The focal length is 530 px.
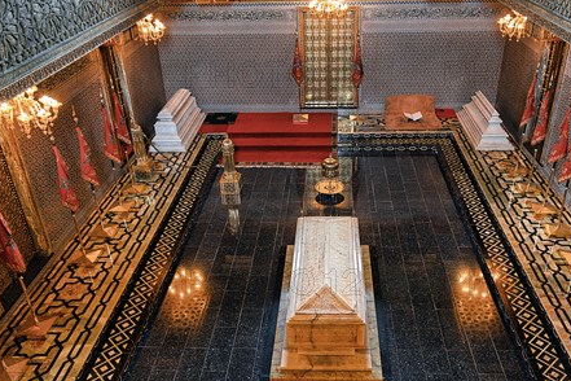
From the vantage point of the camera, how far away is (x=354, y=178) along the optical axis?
7678 millimetres

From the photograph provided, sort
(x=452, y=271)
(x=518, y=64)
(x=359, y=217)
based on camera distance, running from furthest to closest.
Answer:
(x=518, y=64)
(x=359, y=217)
(x=452, y=271)

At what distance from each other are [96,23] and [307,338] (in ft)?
11.1

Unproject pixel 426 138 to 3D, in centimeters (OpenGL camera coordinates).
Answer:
(237, 88, -888)

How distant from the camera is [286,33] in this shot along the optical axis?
9469mm

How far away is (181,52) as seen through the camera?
31.8 ft

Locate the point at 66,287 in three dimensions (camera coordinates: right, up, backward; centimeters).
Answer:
(-226, -100, -560)

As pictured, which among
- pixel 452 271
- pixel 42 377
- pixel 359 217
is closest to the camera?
pixel 42 377

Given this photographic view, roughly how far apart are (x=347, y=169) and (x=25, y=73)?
16.4ft

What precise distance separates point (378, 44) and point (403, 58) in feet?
1.67

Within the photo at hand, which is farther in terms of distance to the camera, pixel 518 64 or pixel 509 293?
pixel 518 64

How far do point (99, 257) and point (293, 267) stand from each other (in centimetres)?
240

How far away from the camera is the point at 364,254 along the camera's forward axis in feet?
19.2

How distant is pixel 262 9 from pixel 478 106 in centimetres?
405

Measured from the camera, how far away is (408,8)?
29.9 feet

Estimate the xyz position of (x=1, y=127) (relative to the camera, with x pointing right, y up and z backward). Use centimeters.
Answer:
(-265, 58, -517)

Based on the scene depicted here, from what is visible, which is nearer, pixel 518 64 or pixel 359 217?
pixel 359 217

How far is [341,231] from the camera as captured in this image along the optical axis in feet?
17.9

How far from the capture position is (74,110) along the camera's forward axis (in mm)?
6433

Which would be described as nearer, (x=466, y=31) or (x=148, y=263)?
(x=148, y=263)

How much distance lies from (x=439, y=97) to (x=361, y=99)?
1424 millimetres

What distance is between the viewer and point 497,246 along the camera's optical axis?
595 centimetres

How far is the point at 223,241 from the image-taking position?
20.6 feet
